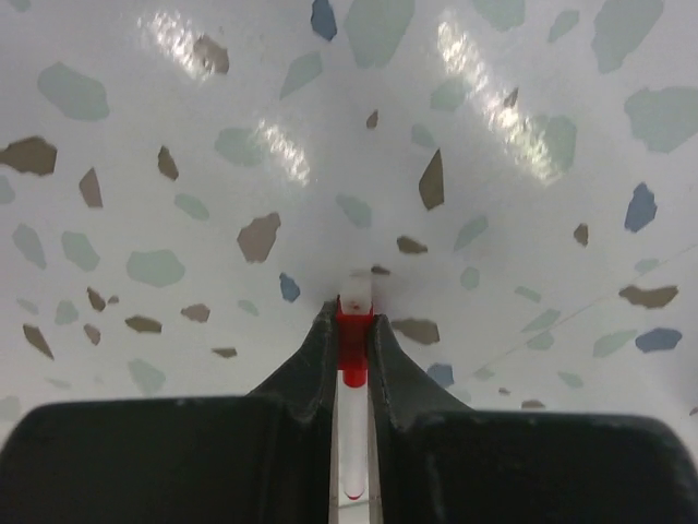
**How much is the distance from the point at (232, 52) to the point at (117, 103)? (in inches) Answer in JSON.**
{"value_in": 1.5}

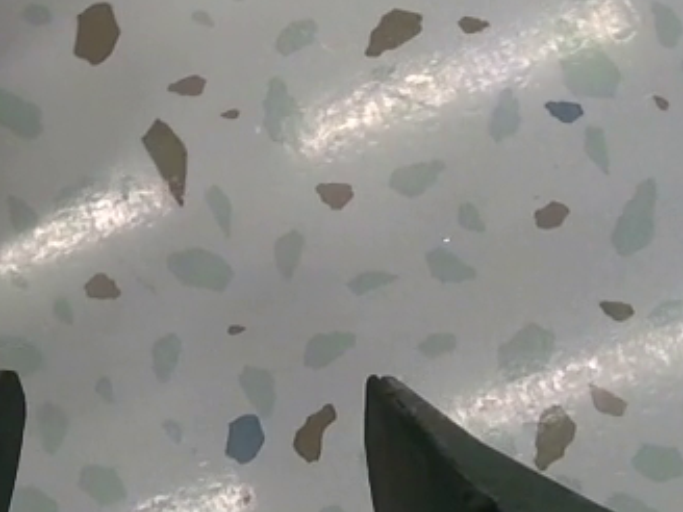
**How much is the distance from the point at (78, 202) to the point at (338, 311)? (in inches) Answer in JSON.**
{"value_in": 3.5}

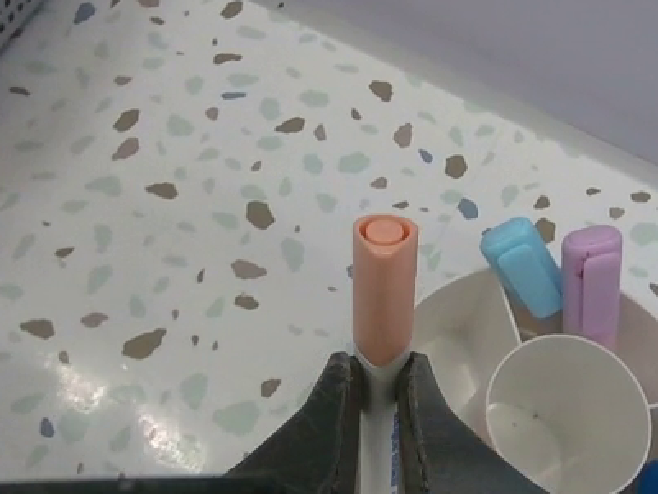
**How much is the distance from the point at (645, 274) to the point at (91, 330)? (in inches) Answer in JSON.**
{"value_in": 12.9}

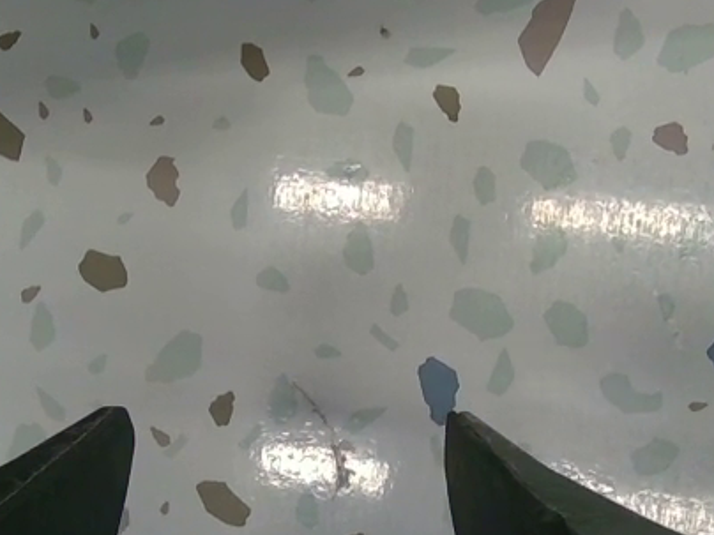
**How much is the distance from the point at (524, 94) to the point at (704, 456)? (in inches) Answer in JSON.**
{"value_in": 4.9}

